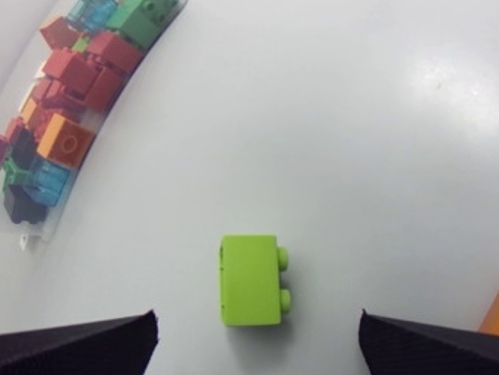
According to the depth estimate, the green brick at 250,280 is 0.11 metres from the camera.
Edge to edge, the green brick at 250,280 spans 0.02 metres.
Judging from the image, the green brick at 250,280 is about 0.03 metres long.
